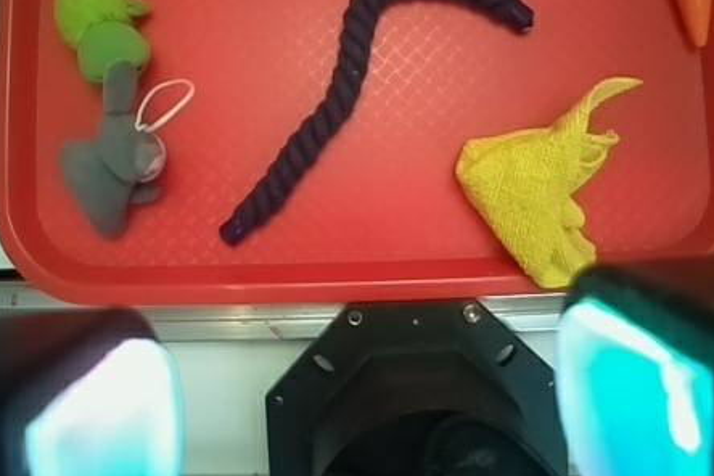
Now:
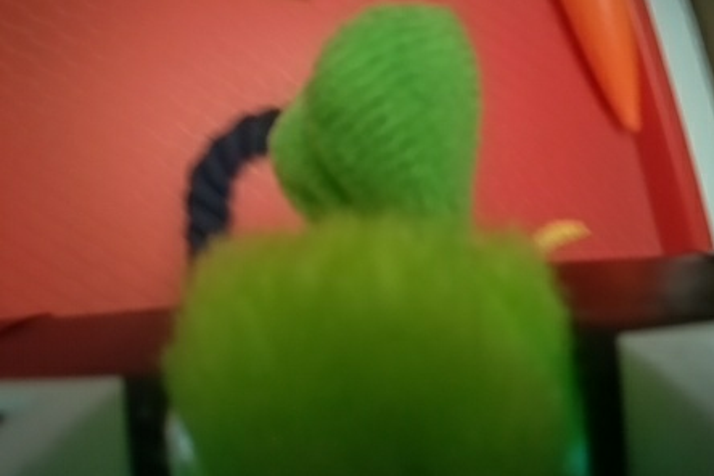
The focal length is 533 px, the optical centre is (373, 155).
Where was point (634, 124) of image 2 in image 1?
[702, 41]
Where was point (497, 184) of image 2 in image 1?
[579, 65]
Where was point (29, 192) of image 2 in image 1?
out of view
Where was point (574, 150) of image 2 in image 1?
[648, 54]
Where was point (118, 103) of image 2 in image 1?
out of view
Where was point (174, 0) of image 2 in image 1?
out of view
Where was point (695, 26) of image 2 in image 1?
out of view
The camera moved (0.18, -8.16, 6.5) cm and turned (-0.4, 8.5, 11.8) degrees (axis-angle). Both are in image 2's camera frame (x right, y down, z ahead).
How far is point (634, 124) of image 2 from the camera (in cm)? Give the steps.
Match in image 1: (702, 41)
Lens distortion: too large to triangulate
Depth by eye ≈ 23.7 cm
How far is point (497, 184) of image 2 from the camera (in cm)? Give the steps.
Match in image 1: (579, 65)
Lens distortion: small
With the camera's turn undone = (579, 65) rotated by (0.4, -8.5, -11.8) degrees = (471, 34)
Disparity in y = 34 - 184 = -150 px
Pixels from centre = 34 - 155 = -121 px
Depth = (focal length × move down - pixels from centre × move ahead) / disparity = (533 × (-8.16) - (-121) × 6.5) / (-150) = (-4349.28 - (-786.5)) / (-150) = -3562.78 / (-150) = 23.8 cm
